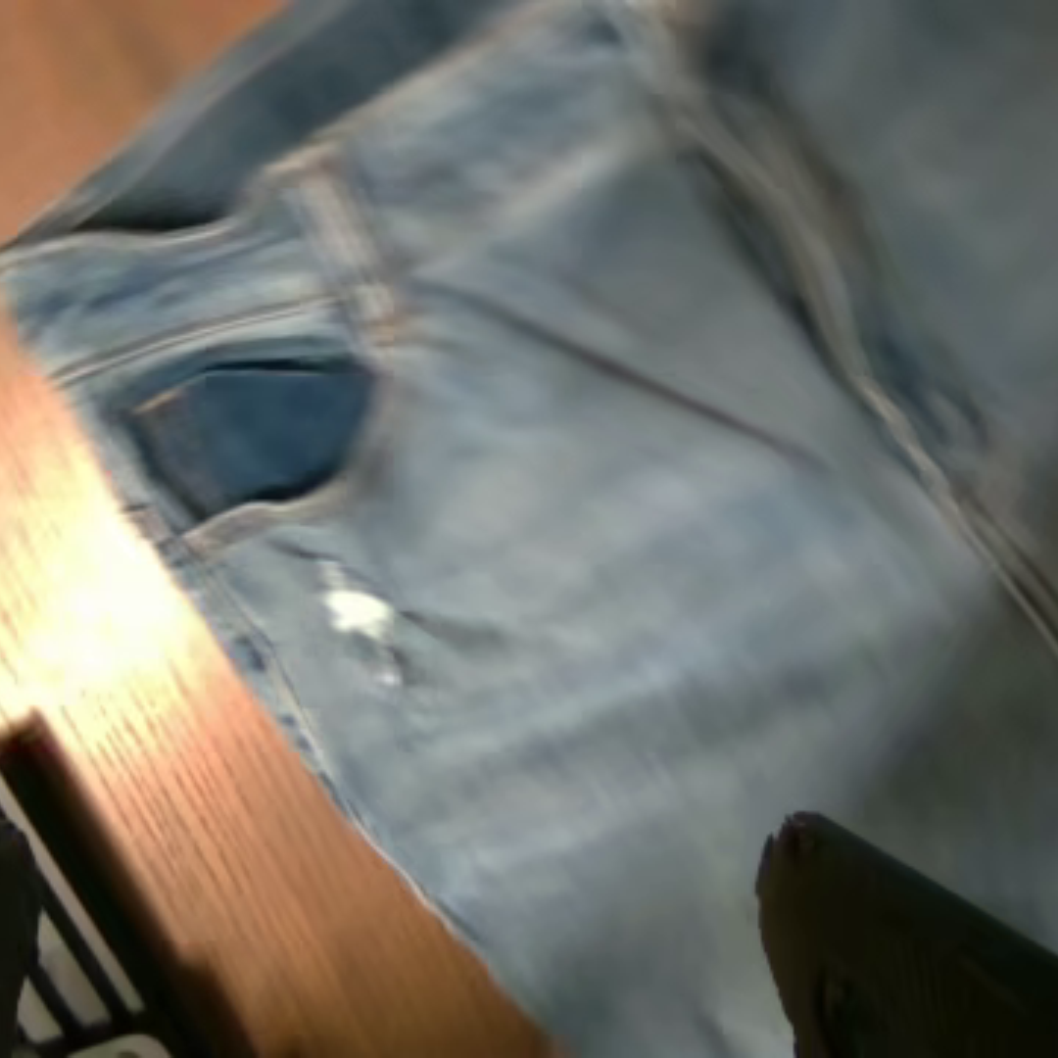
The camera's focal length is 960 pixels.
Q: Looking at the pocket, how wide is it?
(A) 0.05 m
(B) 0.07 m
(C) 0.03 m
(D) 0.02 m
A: (A)
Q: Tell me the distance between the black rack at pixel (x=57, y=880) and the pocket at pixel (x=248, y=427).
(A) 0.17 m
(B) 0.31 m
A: (A)
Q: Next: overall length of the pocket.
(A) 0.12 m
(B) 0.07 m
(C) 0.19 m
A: (B)
